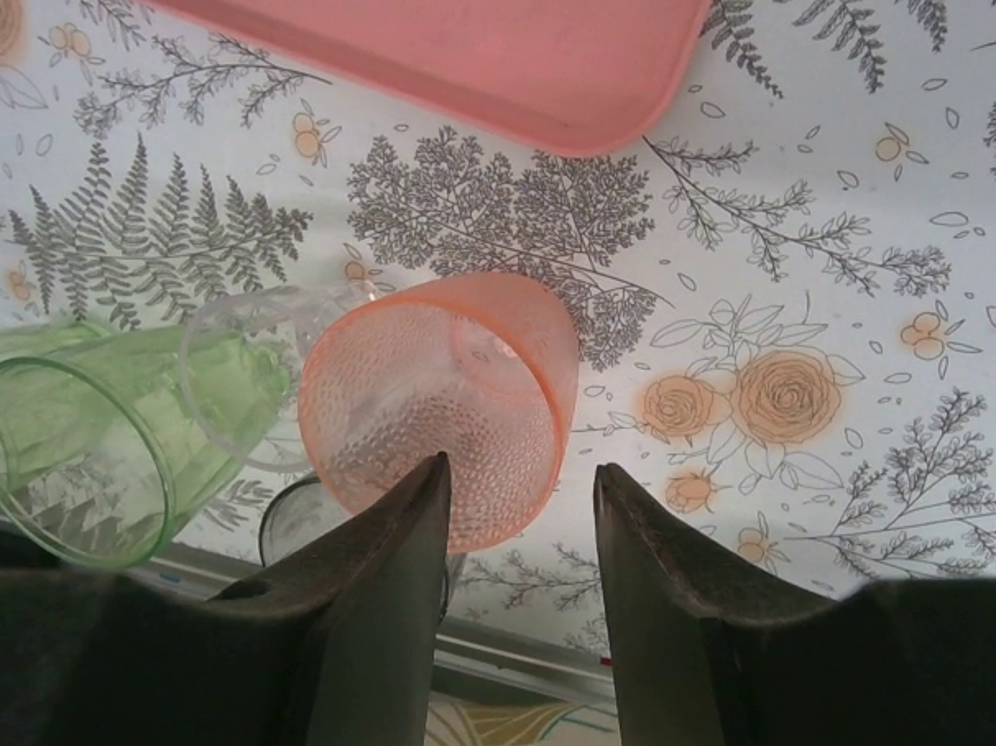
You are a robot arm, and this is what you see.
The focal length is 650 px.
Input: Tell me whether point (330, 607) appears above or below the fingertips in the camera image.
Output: below
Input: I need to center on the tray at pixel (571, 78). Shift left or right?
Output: right
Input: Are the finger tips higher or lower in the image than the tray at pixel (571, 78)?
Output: lower
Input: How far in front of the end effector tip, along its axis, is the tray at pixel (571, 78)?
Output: 14.5 centimeters
